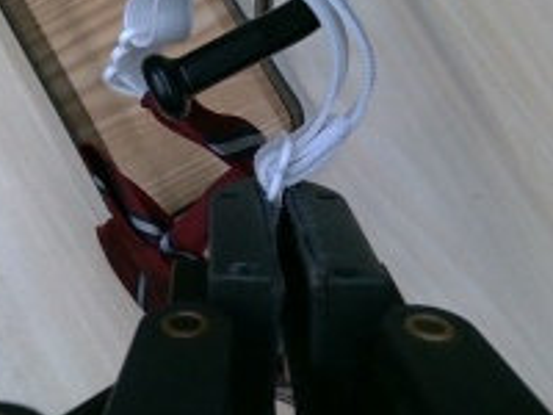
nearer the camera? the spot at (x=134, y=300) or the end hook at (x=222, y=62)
the end hook at (x=222, y=62)
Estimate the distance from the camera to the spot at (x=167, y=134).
11.1 inches
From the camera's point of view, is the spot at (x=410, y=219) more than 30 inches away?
no
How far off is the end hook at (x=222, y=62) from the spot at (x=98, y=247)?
8.6 inches
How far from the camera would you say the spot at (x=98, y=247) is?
11.4 inches
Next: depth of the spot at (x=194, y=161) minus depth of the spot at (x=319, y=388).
8.0 inches
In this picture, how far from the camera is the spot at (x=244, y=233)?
3.5 inches
